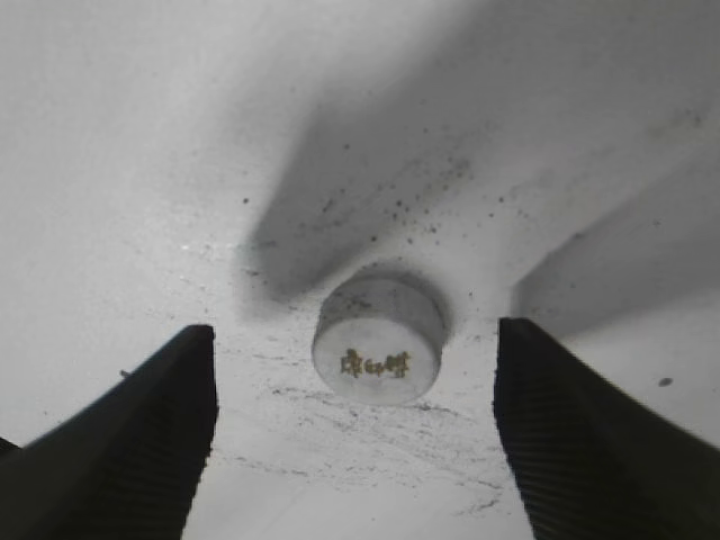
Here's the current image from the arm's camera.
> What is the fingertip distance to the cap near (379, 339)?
Looks like 10 mm.
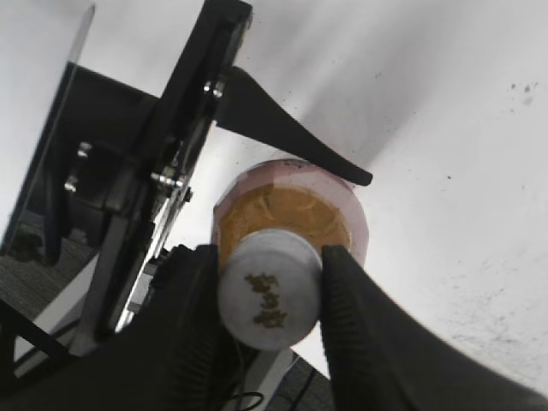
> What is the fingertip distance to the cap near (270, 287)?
Looks like 11 mm.
